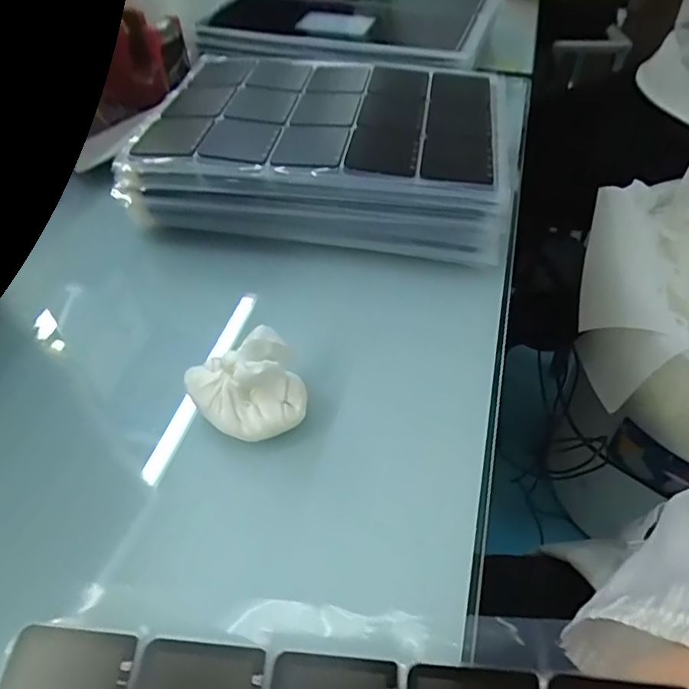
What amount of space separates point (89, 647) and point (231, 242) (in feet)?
0.939

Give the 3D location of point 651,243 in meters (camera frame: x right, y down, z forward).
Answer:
(0.481, -0.158, 0.854)

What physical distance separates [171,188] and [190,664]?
308 mm

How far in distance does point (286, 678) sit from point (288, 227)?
28.4 cm

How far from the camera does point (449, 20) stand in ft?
2.191

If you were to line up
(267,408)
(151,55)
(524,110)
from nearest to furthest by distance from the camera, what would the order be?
(267,408)
(151,55)
(524,110)

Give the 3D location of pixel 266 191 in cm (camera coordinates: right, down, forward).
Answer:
(-5.5, -10.8, 38.2)

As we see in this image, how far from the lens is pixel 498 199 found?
356 mm

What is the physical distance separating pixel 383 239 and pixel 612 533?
0.860 metres

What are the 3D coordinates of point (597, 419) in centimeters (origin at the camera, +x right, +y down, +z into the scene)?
(37.6, 11.1, 80.8)

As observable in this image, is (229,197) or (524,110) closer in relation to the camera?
(229,197)

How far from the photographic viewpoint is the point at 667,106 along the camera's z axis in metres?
1.028

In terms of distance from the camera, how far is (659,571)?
265 mm

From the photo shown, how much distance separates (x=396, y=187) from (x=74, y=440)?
1.329 ft

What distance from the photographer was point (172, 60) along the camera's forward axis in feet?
1.810

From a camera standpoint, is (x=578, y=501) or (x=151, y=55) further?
(x=578, y=501)

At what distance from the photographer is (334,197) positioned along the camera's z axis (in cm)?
37.5

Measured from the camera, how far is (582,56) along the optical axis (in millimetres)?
1739

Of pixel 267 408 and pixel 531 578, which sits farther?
pixel 531 578

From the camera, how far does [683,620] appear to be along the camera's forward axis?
22.6 cm

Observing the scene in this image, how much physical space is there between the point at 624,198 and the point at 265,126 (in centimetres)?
62.9

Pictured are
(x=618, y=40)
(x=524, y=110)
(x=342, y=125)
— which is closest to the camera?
(x=342, y=125)

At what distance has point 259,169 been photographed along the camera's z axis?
38.1cm
